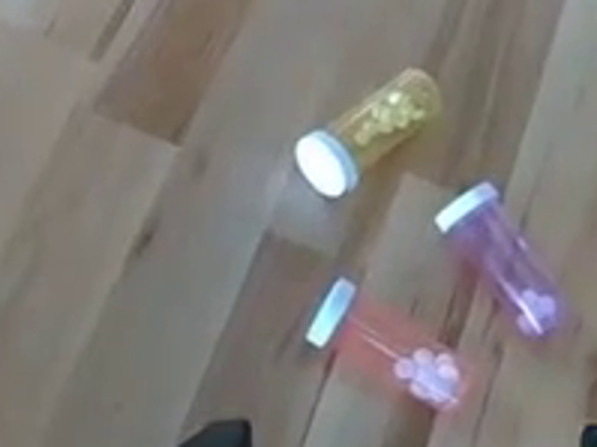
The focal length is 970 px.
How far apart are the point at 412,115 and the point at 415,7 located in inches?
2.48

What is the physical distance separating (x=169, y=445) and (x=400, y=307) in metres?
0.105

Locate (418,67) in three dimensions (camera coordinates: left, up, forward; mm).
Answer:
(-53, 68, 432)

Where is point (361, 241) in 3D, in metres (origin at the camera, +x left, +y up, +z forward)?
(-0.026, -0.008, 0.391)

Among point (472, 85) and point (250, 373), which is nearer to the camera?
point (250, 373)

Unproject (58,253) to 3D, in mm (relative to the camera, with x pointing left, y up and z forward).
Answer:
(89, -12, 366)

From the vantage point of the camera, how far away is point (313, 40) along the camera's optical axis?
0.426 metres

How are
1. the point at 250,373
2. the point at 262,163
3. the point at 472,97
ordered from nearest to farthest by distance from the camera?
the point at 250,373, the point at 262,163, the point at 472,97

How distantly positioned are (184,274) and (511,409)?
0.137 metres

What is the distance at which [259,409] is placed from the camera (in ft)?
1.167

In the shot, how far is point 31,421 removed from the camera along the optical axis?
1.115 feet

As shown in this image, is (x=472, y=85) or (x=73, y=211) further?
(x=472, y=85)

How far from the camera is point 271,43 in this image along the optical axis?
0.421 metres

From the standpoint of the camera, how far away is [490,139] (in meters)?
0.421

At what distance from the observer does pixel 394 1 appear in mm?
443

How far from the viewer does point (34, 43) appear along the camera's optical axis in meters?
0.401

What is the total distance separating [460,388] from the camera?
0.368 m

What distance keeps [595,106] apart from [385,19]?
103 millimetres

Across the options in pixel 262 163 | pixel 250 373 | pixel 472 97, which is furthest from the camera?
pixel 472 97

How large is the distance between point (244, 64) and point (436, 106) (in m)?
0.083

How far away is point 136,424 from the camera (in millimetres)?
346

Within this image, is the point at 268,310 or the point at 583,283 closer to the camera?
the point at 268,310
